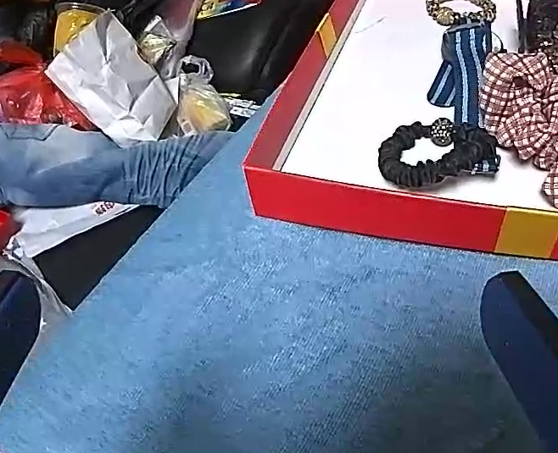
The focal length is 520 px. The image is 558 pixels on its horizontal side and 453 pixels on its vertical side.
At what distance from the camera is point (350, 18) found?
350 mm

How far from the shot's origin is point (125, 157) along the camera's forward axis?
2.555 ft

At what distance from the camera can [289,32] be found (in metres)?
0.985

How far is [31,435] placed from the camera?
0.187 metres

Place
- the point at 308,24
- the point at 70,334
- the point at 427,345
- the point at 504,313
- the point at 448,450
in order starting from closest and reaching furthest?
1. the point at 504,313
2. the point at 448,450
3. the point at 427,345
4. the point at 70,334
5. the point at 308,24

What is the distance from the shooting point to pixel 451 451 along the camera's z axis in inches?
6.38

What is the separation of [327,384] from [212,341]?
51 mm

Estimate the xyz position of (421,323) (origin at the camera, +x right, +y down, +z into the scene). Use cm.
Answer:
(5.6, 4.0, 20.0)

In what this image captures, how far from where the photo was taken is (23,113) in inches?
31.02

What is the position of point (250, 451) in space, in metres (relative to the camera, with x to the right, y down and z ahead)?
(-0.009, 0.082, 0.176)

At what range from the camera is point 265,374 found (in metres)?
0.196

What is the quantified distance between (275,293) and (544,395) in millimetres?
147

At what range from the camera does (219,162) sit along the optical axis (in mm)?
292

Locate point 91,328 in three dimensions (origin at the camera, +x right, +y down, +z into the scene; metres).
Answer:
(-0.083, 0.048, 0.222)

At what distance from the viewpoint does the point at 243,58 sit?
942 mm

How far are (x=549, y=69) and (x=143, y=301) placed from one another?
22.6 centimetres

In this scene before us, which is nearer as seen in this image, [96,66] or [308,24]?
[96,66]

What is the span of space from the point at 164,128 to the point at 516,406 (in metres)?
0.764

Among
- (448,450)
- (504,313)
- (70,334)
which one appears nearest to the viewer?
(504,313)

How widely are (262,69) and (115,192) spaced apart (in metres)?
0.375

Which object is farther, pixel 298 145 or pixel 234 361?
pixel 298 145

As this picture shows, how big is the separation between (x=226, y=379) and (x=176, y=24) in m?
0.913

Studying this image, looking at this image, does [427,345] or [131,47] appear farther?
[131,47]
